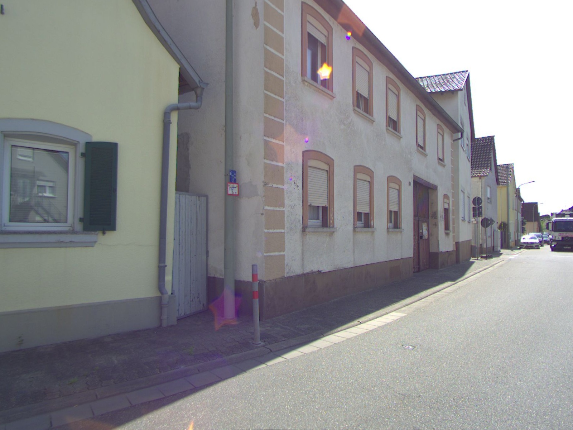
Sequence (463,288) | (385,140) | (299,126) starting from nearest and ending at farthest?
(299,126) → (463,288) → (385,140)

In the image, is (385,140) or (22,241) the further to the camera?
(385,140)

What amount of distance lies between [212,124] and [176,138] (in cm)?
84

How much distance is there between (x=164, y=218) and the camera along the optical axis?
5.42m

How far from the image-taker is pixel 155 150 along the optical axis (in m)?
5.30

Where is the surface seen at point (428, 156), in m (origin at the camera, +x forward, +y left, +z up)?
(13.81, -5.45, 2.17)

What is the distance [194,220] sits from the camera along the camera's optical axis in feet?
20.0

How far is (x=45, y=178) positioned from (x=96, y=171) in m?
0.68

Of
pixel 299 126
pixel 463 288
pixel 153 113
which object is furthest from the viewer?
pixel 463 288

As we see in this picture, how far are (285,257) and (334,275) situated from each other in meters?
1.88

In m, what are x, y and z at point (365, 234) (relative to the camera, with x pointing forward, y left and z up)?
(9.00, -2.00, -0.47)

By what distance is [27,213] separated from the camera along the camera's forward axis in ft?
14.6

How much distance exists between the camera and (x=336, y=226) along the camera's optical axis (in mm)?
7694

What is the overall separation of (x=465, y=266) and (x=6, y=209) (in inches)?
579

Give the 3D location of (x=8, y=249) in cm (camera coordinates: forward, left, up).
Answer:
(415, 338, -41)

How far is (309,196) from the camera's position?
275 inches

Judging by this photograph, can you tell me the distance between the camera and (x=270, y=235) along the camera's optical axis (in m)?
5.90

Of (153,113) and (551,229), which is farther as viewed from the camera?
(551,229)

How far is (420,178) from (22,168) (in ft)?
38.9

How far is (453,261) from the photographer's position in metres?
16.3

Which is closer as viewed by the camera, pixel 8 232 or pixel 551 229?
pixel 8 232

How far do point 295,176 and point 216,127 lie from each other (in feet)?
5.34

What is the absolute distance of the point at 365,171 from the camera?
9.02 metres
